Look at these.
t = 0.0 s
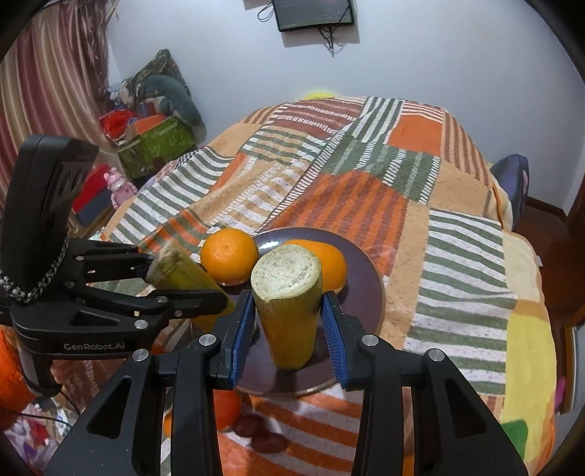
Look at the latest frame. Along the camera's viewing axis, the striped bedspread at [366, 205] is 12.1 inches out.
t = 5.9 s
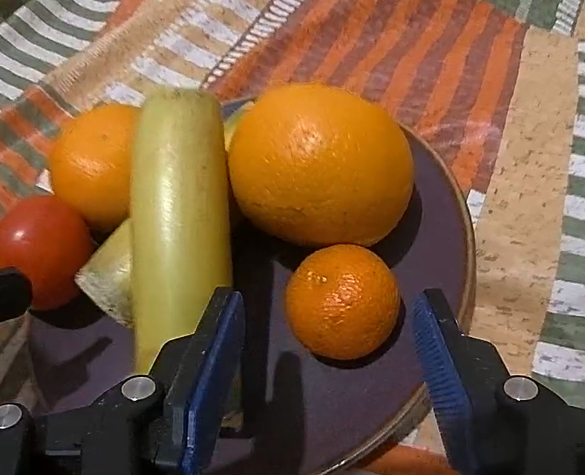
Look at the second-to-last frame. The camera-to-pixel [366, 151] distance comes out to 15.1 inches.
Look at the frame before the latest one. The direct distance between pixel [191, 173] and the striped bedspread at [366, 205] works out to 13.4 inches.
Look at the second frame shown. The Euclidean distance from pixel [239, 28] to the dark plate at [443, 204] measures 8.0 inches.
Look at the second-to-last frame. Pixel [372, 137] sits 16.3 inches from the camera.
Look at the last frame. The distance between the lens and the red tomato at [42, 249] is 6.4 inches.
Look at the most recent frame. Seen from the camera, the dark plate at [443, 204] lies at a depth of 6.5 inches.
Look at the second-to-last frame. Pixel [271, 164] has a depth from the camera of 16.7 inches.
